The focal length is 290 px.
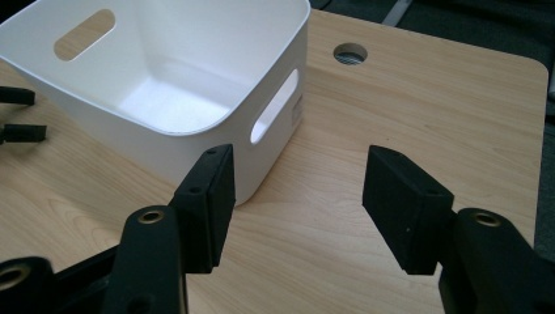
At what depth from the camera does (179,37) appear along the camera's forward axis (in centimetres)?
39.7

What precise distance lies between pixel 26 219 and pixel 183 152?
0.260 m

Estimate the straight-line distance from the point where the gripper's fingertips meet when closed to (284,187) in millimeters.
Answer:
205

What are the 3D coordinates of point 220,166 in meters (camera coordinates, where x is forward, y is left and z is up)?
(0.089, 0.018, -0.003)

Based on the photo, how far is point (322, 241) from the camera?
28.3 centimetres

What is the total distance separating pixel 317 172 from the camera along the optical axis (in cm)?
32.3

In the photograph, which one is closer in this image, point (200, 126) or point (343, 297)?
point (343, 297)

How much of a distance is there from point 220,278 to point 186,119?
0.678ft

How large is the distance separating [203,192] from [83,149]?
37.5 centimetres

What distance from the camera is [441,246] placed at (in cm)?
7.6

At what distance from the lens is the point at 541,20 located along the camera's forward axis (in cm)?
144.1

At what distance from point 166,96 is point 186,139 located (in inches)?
9.94

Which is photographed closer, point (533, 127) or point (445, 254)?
point (445, 254)

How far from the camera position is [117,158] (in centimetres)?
35.4

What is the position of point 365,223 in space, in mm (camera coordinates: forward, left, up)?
(289, -90, -68)

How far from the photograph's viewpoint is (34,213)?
0.324 m

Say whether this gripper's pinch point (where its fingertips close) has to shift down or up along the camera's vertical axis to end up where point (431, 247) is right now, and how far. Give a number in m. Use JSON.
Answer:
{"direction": "down", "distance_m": 0.018}

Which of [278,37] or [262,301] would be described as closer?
[262,301]

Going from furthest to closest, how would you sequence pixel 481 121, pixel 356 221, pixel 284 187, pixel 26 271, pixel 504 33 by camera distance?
pixel 504 33 > pixel 481 121 > pixel 284 187 > pixel 356 221 > pixel 26 271

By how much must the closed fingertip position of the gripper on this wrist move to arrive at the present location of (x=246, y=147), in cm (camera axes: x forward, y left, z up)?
(11.6, 3.3, 1.4)

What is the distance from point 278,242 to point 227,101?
0.203 metres

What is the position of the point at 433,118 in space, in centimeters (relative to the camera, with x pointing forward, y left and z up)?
(35.0, -19.4, 4.8)

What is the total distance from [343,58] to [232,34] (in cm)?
18.5

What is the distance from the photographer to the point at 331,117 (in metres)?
0.362

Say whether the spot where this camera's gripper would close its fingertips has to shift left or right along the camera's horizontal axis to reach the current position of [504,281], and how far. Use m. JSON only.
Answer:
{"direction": "right", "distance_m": 0.032}

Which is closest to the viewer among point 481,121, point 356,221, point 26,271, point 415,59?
point 26,271

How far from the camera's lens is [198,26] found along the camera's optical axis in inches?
14.58
